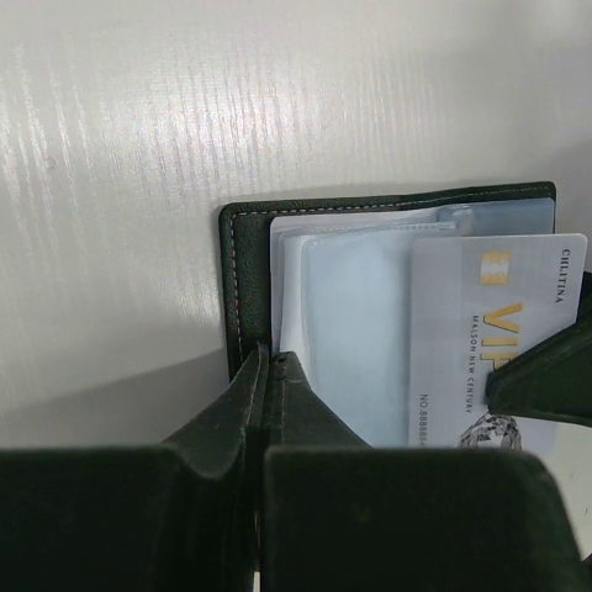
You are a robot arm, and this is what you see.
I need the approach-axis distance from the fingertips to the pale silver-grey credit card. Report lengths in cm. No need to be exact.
2 cm

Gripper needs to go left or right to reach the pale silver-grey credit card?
right

